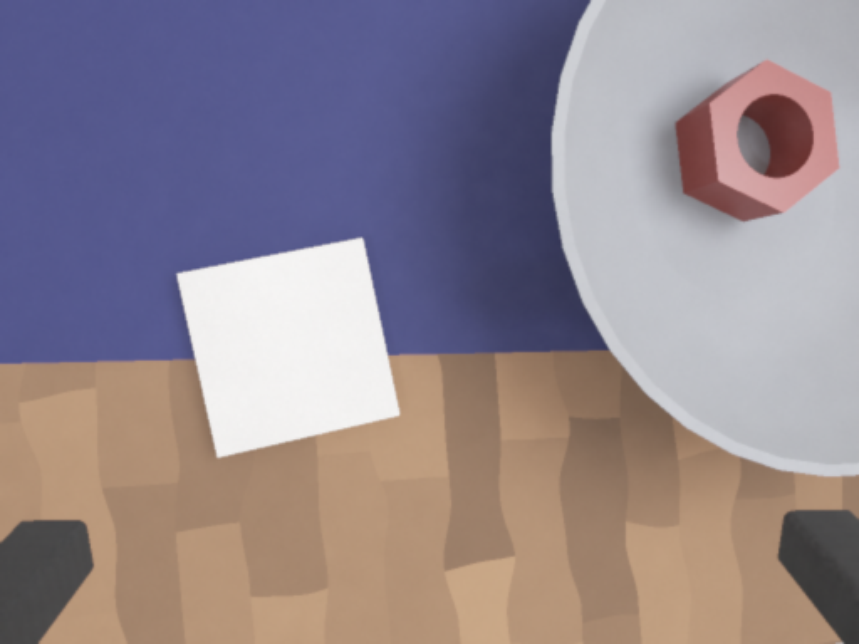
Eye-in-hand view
[request] The bowl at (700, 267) is the target. How far do I shift sideways and vertically to align? I need it in centimeters.
[reply] 8.5 centimetres to the right and 0.7 centimetres up
[request] Tell me how much farther the gripper must advance to line up with the nut. I need it in centimeters.
[reply] around 14.2 centimetres
[request] Horizontally speaking, is the tile right of the tool tip? Reply YES or NO.
[reply] NO
[request] whats the distance to the surface at (259, 114) from the gripper fingers
I need it in centimeters.
[reply] around 15.3 centimetres
